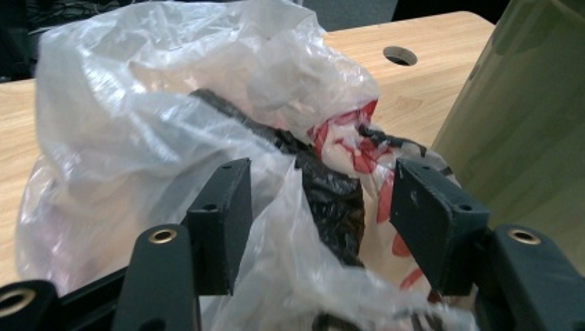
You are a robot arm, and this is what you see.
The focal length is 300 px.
true distance the spot at 505,269 to the spot at 471,214: 1.5 centimeters.
the spot at 436,237 z distance from camera: 7.8 centimeters.
true distance the spot at 210,193 to the spot at 562,264: 7.8 centimeters.
the spot at 210,193 z-depth: 8.0 centimeters.
